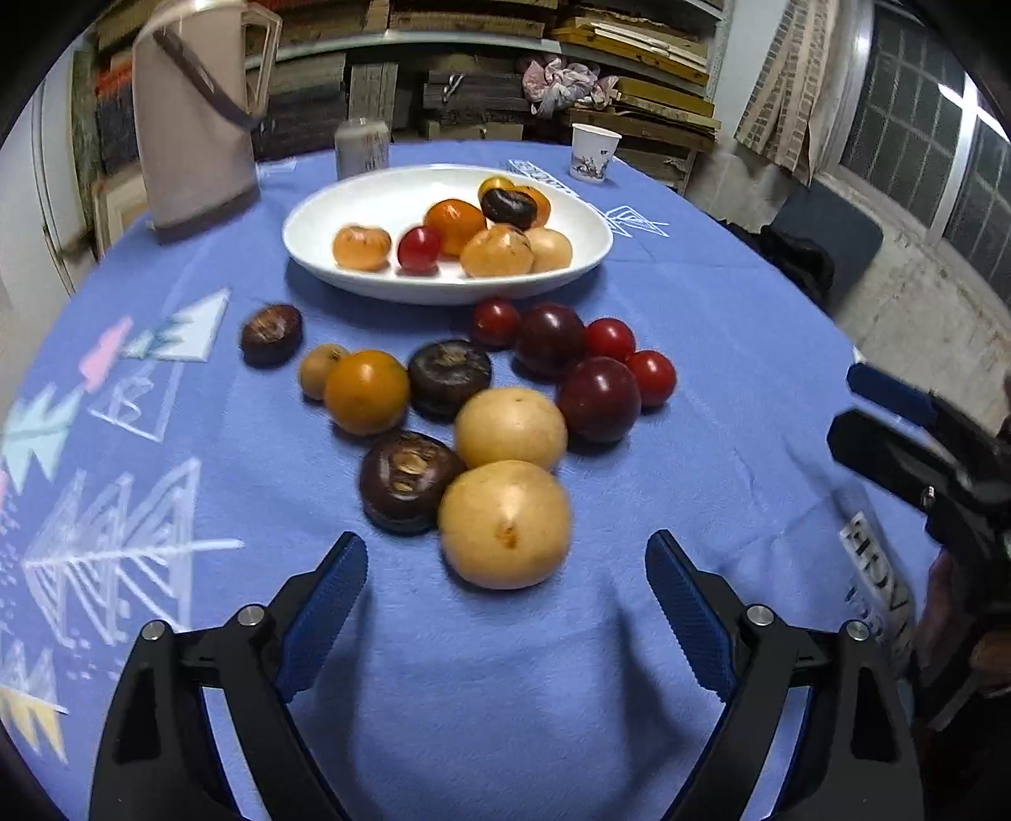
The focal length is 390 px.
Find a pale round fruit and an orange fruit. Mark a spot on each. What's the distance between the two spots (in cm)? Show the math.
Pale round fruit: pixel (507, 514), depth: about 11.6 cm
Orange fruit: pixel (366, 391), depth: about 15.0 cm
Difference in the image plane: about 7.0 cm
Depth difference = 15.0 - 11.6 = 3.4 cm
Distance = sqrt(difference in the image plane^2 + depth difference^2) = sqrt(7.0^2 + 3.4^2) = 7.8 cm
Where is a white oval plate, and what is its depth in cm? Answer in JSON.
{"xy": [395, 197], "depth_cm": 32.2}
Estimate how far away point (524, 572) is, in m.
0.11
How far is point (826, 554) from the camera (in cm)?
15.3
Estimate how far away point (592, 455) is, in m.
0.18
